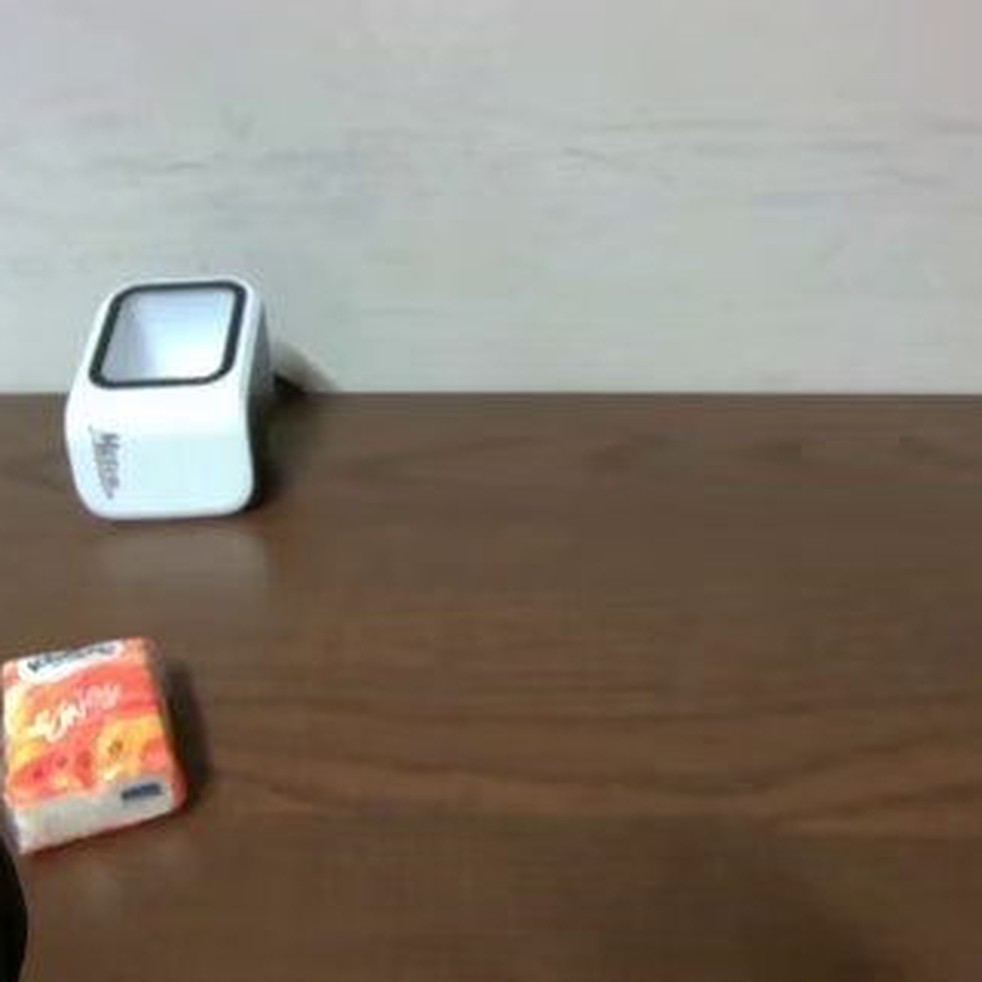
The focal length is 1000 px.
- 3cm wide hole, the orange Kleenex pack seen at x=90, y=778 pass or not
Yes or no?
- No
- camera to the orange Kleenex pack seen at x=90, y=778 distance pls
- Looks like 30.8cm.
